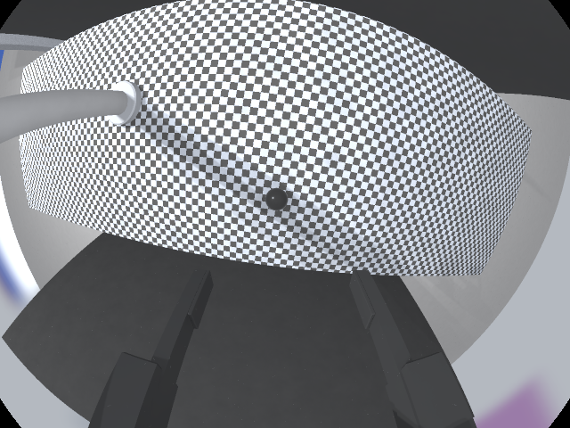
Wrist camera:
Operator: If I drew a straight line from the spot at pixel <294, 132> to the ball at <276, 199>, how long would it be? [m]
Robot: I get 0.12 metres.
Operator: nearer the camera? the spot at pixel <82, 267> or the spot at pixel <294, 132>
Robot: The spot at pixel <294, 132> is closer.
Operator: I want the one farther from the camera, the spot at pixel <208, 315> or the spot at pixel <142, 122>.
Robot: My answer is the spot at pixel <208, 315>.
